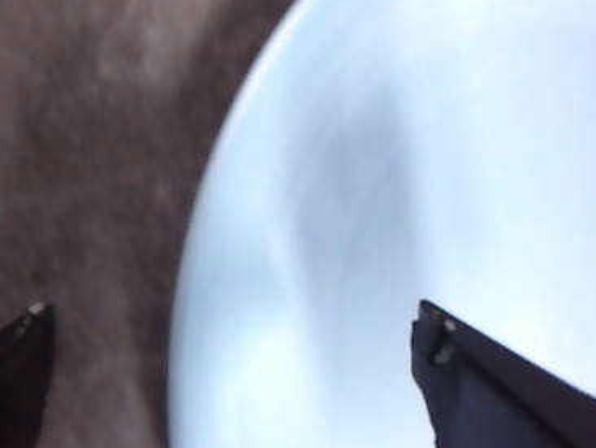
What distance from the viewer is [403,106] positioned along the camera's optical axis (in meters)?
0.163

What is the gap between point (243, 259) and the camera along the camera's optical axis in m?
0.147

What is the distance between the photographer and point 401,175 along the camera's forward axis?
0.538 feet

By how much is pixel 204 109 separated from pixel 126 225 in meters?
0.029

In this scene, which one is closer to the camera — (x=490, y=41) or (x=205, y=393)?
(x=205, y=393)

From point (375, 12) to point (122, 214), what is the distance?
65 millimetres

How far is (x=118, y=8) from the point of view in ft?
0.473

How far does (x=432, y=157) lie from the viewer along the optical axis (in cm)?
16.7

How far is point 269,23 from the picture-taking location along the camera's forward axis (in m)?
0.157

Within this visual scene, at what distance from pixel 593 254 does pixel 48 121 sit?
0.426 feet

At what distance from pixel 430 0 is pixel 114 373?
0.102 meters

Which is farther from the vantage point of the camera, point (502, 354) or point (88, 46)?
point (88, 46)

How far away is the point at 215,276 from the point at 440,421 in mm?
47

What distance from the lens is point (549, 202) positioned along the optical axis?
180 mm

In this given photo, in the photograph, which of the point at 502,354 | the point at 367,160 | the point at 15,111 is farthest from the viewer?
the point at 367,160

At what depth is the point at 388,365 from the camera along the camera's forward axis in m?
0.164

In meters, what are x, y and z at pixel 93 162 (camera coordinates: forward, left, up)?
(0.143, 0.040, 0.012)

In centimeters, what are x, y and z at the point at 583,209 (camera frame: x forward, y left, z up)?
(18.3, -6.8, 0.4)

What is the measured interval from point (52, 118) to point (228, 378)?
62 mm

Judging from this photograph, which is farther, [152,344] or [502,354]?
[152,344]

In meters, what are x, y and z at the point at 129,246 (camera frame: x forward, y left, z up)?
(0.146, 0.034, -0.005)

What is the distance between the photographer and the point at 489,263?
17.3cm

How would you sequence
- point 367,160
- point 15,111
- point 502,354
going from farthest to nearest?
1. point 367,160
2. point 15,111
3. point 502,354
